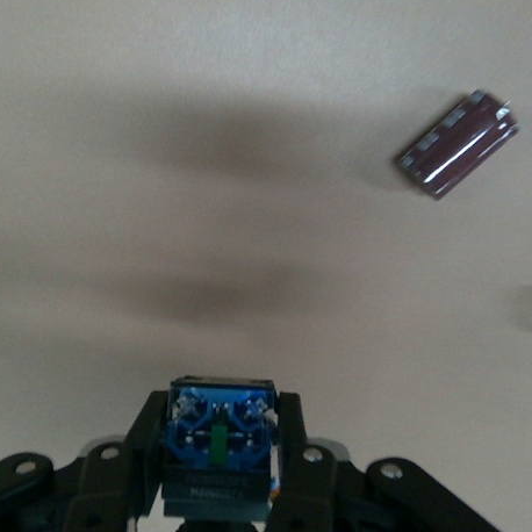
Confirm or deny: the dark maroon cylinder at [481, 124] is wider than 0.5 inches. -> yes
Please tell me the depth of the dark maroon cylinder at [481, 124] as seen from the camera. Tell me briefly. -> 8.6 inches or so.
